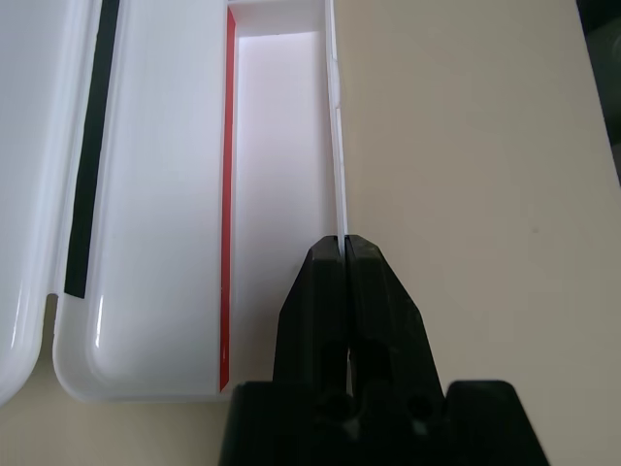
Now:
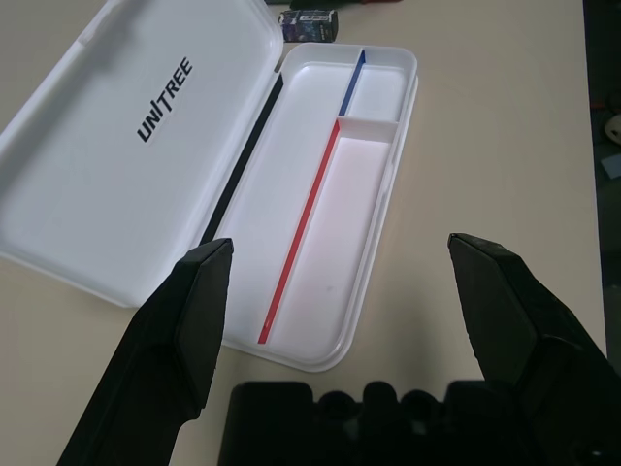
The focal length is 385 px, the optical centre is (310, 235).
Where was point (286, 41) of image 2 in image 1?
out of view
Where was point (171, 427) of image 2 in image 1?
on the gripper
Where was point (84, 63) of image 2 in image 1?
out of view
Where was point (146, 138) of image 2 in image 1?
out of view
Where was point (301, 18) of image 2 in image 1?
out of view
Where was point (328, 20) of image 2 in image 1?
out of view
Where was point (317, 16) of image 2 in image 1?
out of view
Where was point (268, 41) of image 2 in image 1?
out of view
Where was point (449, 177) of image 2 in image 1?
[411, 65]
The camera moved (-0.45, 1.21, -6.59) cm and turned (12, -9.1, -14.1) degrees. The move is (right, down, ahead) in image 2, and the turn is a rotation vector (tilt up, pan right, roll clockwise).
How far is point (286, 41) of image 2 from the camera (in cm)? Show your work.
In image 1: out of view, so can't triangulate
Depth by eye ≈ 28.8 cm
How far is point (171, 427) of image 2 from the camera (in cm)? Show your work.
In image 1: it moves with the camera, so can't triangulate
Depth by eye ≈ 8.4 cm
